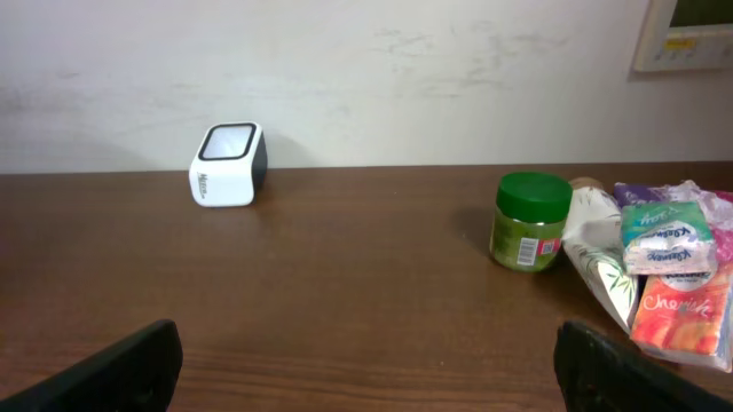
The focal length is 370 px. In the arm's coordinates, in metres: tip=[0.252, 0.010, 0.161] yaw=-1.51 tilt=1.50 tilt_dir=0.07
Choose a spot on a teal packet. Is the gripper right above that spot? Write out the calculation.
Teal packet: pixel (670, 247)
Going straight down, the gripper lands: below the picture
Error right in the picture ≈ 0.218 m
Error up in the picture ≈ 0.158 m
Picture right, in the arm's axes = (cos(yaw), sin(yaw)) = (cos(-1.51), sin(-1.51)) = (0.061, -0.998)
Picture up, in the arm's axes = (-sin(yaw), cos(yaw)) = (0.998, 0.061)
Move = error right × picture right + error up × picture up = 0.218 × (0.061, -0.998) + 0.158 × (0.998, 0.061) = (0.171, -0.208) m
Goal = tip + move = (0.252, 0.010) + (0.171, -0.208) = (0.423, -0.198) m
Distance to move = √(0.171² + (-0.208)²) = 0.269 m
Lined up (within 0.02 m)? 0.269 ≥ 0.02, so no
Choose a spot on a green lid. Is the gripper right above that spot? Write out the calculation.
Green lid: pixel (535, 193)
Going straight down, the gripper lands: below the picture
Error right in the picture ≈ 0.149 m
Error up in the picture ≈ 0.235 m
Picture right, in the arm's axes = (cos(yaw), sin(yaw)) = (cos(-1.51), sin(-1.51)) = (0.061, -0.998)
Picture up, in the arm's axes = (-sin(yaw), cos(yaw)) = (0.998, 0.061)
Move = error right × picture right + error up × picture up = 0.149 × (0.061, -0.998) + 0.235 × (0.998, 0.061) = (0.244, -0.134) m
Goal = tip + move = (0.252, 0.010) + (0.244, -0.134) = (0.496, -0.124) m
Distance to move = √(0.244² + (-0.134)²) = 0.278 m
Lined up (within 0.02 m)? 0.278 ≥ 0.02, so no
